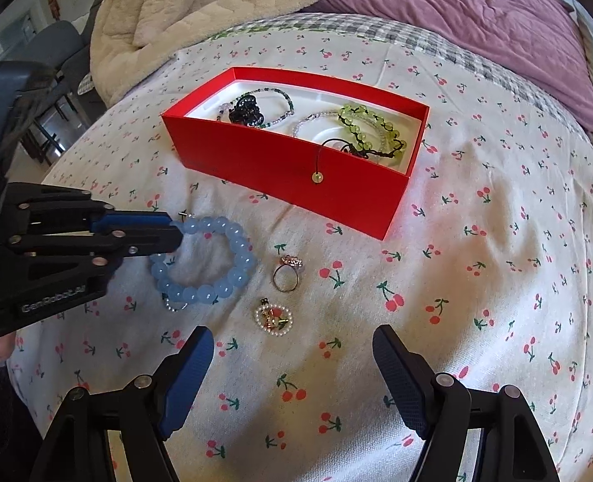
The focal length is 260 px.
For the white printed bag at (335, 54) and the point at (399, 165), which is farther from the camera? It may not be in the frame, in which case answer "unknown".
unknown
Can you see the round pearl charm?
yep
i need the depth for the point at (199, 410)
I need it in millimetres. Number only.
109
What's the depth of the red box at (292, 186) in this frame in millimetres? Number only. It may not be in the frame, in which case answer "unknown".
158
